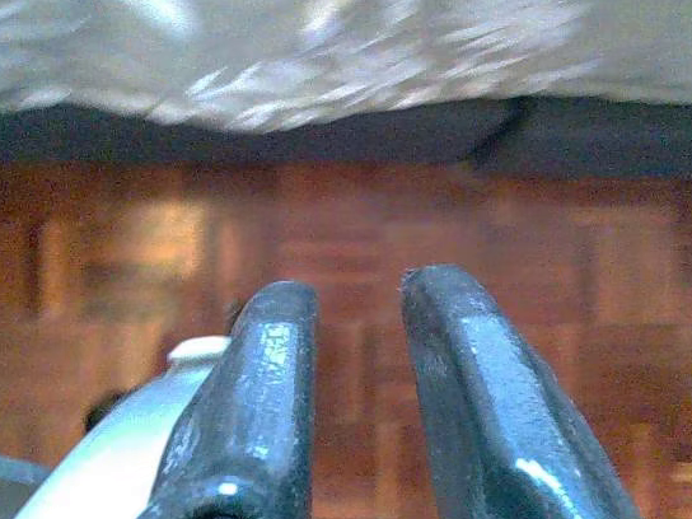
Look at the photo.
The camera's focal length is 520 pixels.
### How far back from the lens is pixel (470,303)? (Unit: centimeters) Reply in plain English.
The distance from the camera to pixel (470,303) is 7.7 centimeters.

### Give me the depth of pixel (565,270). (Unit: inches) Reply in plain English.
The distance between the lens and pixel (565,270) is 32.9 inches.

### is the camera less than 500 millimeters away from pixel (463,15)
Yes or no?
yes

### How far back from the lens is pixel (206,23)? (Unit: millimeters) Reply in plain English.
Looking through the camera, pixel (206,23) is about 302 millimeters away.

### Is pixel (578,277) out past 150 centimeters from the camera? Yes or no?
no

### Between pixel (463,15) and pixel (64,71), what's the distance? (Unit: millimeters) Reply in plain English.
Going straight from pixel (463,15) to pixel (64,71) covers 264 millimeters.

